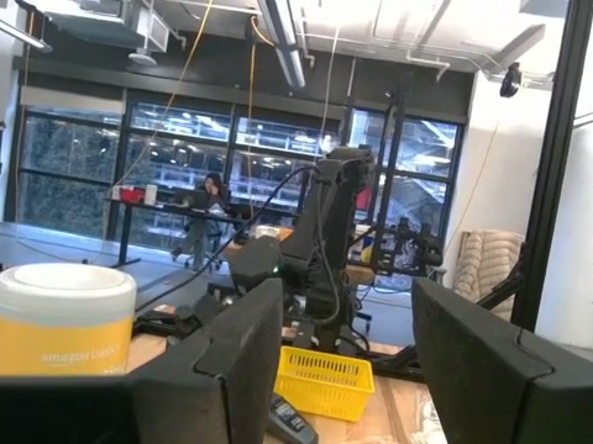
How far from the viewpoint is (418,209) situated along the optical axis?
174.28 inches

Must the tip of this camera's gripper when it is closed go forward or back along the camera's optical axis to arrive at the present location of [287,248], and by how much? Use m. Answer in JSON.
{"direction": "forward", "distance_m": 0.519}

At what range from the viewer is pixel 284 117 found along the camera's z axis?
4.667 meters

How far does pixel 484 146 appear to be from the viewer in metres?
4.146

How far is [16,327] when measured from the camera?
30.7 cm

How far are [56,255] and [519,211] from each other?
4.755m

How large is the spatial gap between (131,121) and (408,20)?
129.54 inches

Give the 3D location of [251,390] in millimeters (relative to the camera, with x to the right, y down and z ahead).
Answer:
(-8, 29, 70)

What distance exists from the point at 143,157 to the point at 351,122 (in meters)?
2.467

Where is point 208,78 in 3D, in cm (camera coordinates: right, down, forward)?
(-103.1, -169.1, 476.8)

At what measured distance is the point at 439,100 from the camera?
4.462m

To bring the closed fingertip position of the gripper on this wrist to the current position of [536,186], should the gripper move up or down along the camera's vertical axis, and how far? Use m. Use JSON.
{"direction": "up", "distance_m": 0.086}

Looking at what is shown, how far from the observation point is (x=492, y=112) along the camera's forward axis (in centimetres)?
415.7

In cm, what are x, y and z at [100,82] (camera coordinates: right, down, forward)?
(-232.2, -166.7, 486.6)

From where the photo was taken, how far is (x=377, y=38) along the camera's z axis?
4.262 m

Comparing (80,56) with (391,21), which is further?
(80,56)

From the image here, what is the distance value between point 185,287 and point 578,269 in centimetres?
368.9

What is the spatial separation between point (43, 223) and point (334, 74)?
3846 millimetres

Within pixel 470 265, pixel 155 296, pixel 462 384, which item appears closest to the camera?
pixel 462 384

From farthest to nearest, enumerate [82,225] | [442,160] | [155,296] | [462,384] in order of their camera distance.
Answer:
1. [82,225]
2. [442,160]
3. [155,296]
4. [462,384]

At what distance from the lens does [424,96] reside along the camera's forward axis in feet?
14.716

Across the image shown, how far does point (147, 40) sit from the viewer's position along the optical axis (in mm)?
4555

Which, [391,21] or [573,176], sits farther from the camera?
[391,21]

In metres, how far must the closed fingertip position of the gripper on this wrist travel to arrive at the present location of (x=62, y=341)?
0.290

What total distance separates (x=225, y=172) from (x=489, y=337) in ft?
15.619

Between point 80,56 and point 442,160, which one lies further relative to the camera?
point 80,56

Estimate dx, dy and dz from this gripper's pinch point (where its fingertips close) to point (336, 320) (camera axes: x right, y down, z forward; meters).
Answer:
(0.062, 0.168, 0.655)
